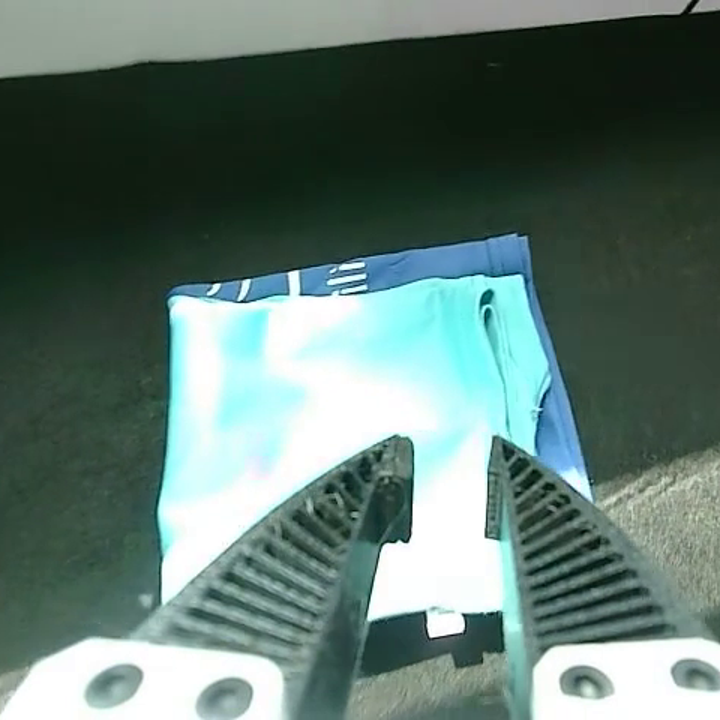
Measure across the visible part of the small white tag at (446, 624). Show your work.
Real size ≈ 1.7 cm
Endpoints: (426, 624), (464, 624)
Apparent size = 464 − 426 = 38 px
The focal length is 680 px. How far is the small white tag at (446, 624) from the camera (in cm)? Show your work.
Distance = focal length × real size ÷ apparent size = 680 × 1.7 ÷ 38 = 30.4 cm
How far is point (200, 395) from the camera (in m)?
0.303
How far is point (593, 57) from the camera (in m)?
0.450
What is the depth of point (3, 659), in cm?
28.7
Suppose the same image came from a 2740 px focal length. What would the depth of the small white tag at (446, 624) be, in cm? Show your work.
Distance = focal length × real size ÷ apparent size = 2740 × 1.7 ÷ 38 = 122.6 cm
